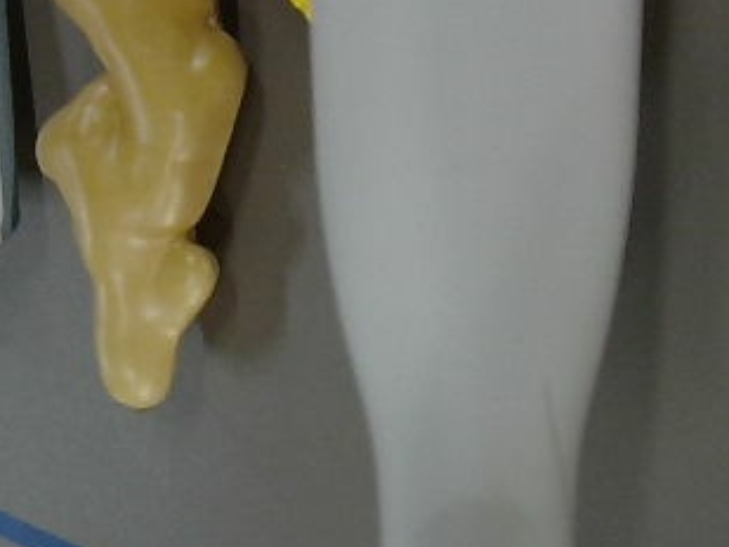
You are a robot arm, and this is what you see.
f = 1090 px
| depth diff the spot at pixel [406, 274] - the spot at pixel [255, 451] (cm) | -16 |
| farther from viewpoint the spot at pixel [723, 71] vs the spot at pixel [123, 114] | spot at pixel [123, 114] |
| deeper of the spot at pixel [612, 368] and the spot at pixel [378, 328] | spot at pixel [612, 368] |
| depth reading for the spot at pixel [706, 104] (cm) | 20 |
